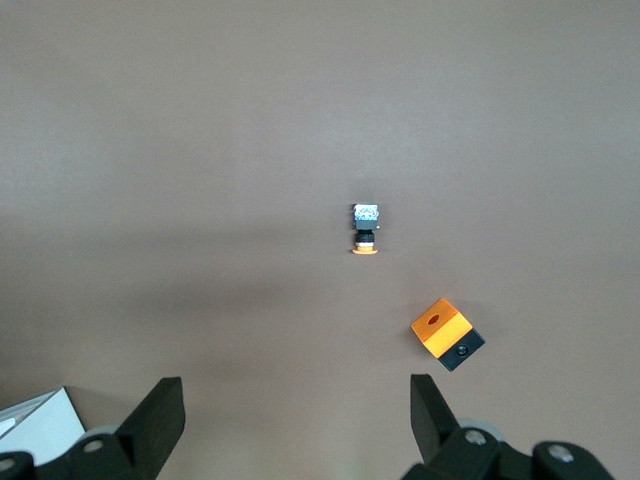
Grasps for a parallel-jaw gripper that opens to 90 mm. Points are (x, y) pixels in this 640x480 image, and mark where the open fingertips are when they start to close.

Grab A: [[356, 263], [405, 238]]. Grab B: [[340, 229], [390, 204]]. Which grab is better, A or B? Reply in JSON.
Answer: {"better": "B", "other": "slips"}

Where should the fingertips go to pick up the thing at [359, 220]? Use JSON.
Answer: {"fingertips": [[348, 228], [381, 228]]}

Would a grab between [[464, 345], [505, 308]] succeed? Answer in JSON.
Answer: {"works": false, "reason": "finger_hits_object"}

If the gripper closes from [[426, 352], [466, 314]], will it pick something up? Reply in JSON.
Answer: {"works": true}

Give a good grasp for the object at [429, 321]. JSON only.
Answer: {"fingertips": [[426, 355], [470, 316]]}

